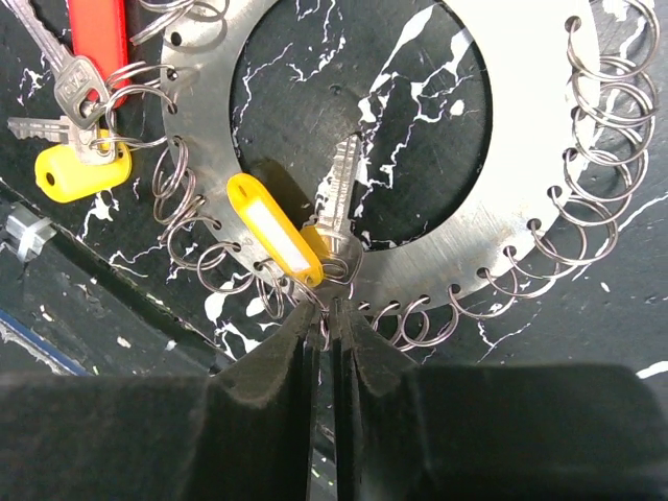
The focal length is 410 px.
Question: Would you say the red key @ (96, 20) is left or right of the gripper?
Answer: Left

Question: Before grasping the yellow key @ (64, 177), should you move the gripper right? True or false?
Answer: False

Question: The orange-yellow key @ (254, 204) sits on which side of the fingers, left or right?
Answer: Left

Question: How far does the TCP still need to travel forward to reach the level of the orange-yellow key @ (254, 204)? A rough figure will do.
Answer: 22 mm

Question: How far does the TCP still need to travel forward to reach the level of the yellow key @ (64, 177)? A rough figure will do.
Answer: 47 mm

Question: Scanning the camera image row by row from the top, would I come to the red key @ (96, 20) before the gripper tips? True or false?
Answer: True

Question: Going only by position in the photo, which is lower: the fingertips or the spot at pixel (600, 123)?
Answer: The fingertips

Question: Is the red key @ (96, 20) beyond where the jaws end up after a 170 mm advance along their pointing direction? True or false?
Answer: False

